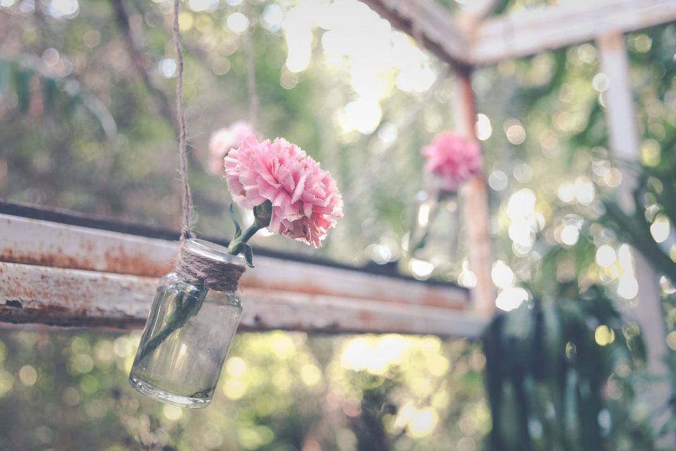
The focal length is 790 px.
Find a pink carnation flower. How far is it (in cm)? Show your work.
Pixel: (285, 187)
Edge pixels: (232, 150), (334, 225)
Size in pixels = sqrt((334 - 232)^2 + (225 - 150)^2) = 127 px
Actual size: about 6.9 cm
Distance = focal length * actual size / size in pixels = 790 * 6.9 / 127 = 42.9 cm
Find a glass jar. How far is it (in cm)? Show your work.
Pixel: (187, 335)
Edge pixels: (164, 402), (217, 245)
Size in pixels = sqrt((217 - 164)^2 + (402 - 245)^2) = 166 px
Actual size: about 9.3 cm
Distance = focal length * actual size / size in pixels = 790 * 9.3 / 166 = 44.3 cm
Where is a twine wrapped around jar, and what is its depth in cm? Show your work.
Pixel: (206, 268)
Edge pixels: (179, 256), (239, 281)
Size in pixels = sqrt((239 - 179)^2 + (281 - 256)^2) = 65 px
Actual size: about 3.7 cm
Distance = focal length * actual size / size in pixels = 790 * 3.7 / 65 = 45.0 cm
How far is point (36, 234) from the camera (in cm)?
48.3
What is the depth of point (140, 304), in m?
0.520
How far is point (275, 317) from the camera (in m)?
0.608
